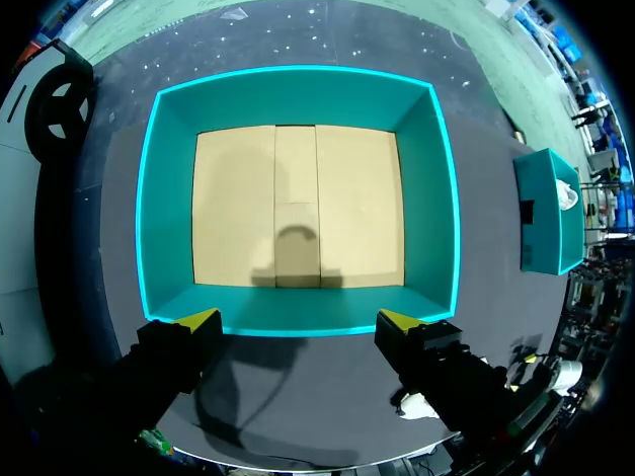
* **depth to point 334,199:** 13.0 inches
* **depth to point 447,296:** 8.6 inches
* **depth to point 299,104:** 10.5 inches
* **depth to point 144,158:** 7.1 inches
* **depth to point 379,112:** 11.1 inches
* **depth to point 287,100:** 10.0 inches
